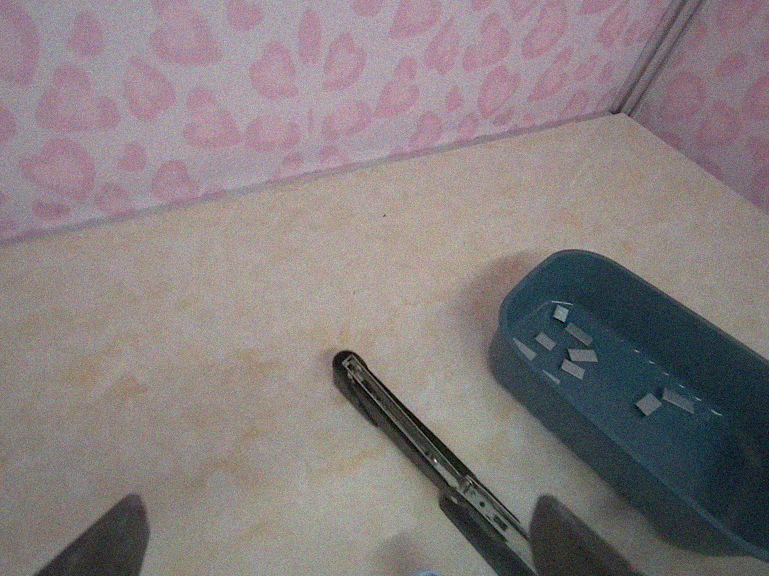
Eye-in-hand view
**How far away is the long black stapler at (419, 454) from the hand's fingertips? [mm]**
Distance from the fingertips to the long black stapler at (419, 454): 240 mm.

